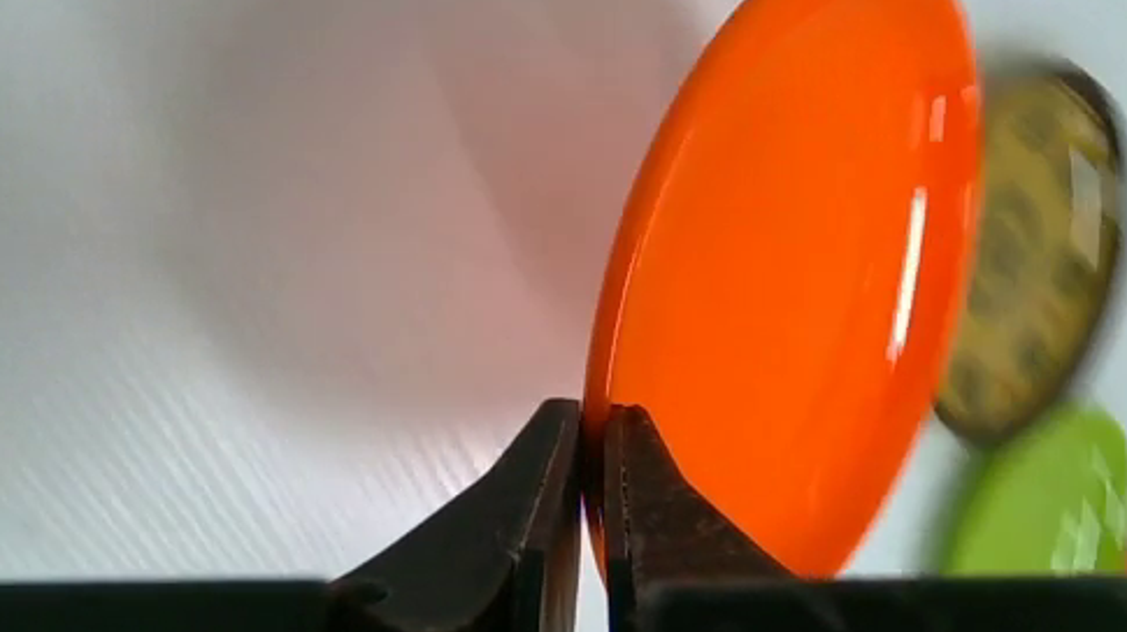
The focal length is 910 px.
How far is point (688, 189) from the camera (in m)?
0.153
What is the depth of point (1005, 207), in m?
0.376
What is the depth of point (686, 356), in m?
0.164
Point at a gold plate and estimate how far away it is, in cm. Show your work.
Pixel: (1053, 210)
Edge pixels: (1010, 436), (1071, 69)
Size in pixels = √((1071 − 1010)² + (436 − 69)²) = 372 px
Real size ≈ 15.5 cm
Distance = focal length × real size ÷ size in pixels = 910 × 15.5 ÷ 372 = 37.9 cm
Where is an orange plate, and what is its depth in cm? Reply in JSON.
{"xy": [779, 303], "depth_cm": 18.8}
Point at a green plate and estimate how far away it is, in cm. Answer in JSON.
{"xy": [1049, 505], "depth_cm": 43.9}
